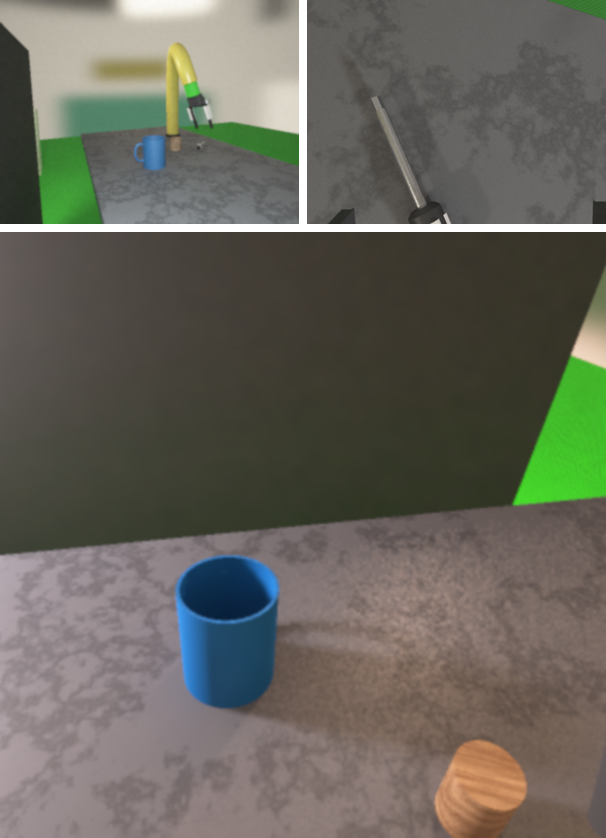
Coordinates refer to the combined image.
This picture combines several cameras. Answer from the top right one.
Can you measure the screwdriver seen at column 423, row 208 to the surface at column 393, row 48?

About 4.7 inches

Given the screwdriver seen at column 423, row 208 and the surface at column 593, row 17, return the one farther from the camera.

The surface at column 593, row 17

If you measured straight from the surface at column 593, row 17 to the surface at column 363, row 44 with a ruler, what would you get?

About 7.5 inches

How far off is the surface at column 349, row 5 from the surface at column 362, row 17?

About 0.6 inches

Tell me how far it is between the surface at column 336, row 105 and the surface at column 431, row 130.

About 2.7 inches

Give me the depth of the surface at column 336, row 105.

About 8.5 inches

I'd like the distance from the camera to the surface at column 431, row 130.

About 8.6 inches

